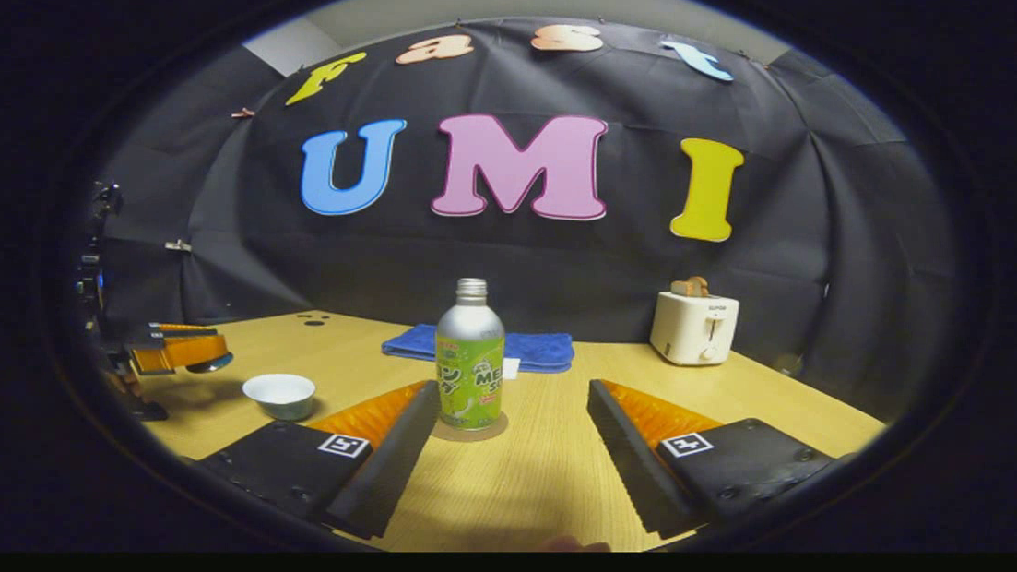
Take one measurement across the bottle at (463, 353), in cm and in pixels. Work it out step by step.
Real size ≈ 6.0 cm
Opposite edges: (436, 353), (502, 353)
Apparent size = 502 - 436 = 66 px
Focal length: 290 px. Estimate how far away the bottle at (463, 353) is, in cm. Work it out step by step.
Distance = focal length * real size / apparent size = 290 * 6.0 / 66 = 26.4 cm
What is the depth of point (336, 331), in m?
0.57
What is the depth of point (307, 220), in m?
0.58
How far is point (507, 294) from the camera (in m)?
0.64
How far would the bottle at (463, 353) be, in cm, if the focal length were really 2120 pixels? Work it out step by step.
Distance = focal length * real size / apparent size = 2120 * 6.0 / 66 = 192.7 cm
